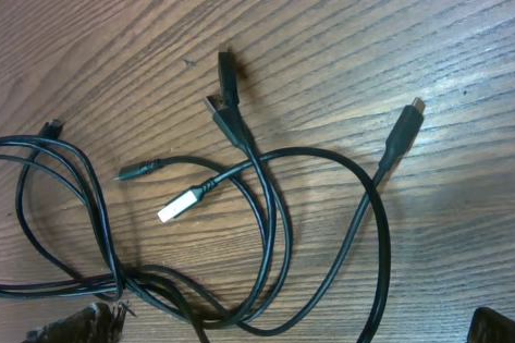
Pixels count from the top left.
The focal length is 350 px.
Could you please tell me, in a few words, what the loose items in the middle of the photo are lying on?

On a wooden surface

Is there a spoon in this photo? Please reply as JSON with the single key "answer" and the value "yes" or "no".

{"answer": "no"}

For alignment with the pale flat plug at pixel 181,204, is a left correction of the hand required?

Yes.

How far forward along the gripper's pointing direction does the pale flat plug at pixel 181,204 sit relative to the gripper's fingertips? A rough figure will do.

Roughly 15 centimeters.

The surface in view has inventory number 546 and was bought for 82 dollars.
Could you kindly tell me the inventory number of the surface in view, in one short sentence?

The surface's inventory number is 546.

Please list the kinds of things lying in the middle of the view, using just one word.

Cables

